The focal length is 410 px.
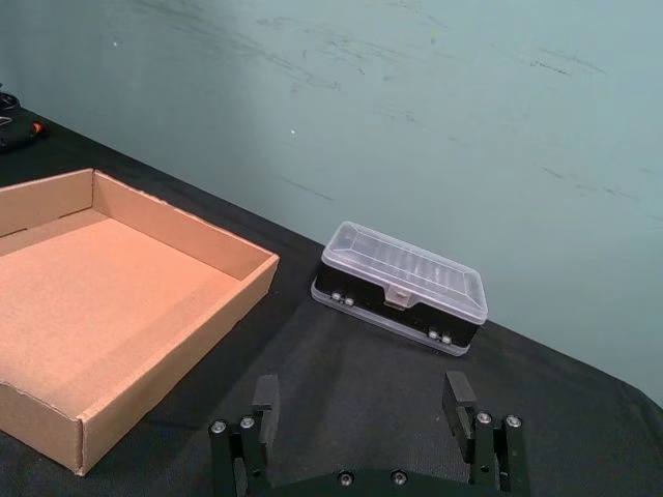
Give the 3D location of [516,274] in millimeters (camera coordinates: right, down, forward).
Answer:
(312, 43, 683)

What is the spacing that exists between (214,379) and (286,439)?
61mm

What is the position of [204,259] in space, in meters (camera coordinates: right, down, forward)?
(-0.115, 0.009, 0.371)

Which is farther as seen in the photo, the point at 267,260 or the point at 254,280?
the point at 267,260

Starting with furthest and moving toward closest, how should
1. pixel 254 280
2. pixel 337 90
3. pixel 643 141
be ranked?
1. pixel 337 90
2. pixel 643 141
3. pixel 254 280

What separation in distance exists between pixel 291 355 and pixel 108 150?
1.258 feet

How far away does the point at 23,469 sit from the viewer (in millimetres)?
189

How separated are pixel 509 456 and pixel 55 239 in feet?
1.179

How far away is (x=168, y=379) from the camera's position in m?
0.238

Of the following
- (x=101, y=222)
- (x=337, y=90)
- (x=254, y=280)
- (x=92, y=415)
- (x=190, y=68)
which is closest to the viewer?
(x=92, y=415)

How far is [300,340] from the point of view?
0.328 meters

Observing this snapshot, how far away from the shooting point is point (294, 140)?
0.731 m

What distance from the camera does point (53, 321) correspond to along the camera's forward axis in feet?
0.865

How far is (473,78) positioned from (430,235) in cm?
25.8

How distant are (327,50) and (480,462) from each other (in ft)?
2.174

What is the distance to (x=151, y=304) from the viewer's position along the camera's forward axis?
0.306 m

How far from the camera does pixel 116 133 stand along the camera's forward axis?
86.3 centimetres

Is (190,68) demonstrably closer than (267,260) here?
No

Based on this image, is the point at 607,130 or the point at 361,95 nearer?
the point at 607,130

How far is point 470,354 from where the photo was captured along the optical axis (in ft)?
1.265

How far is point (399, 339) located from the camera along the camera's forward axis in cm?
37.2

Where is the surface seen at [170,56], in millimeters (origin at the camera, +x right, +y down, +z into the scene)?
(-299, -360, 755)

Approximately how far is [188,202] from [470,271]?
1.049 ft
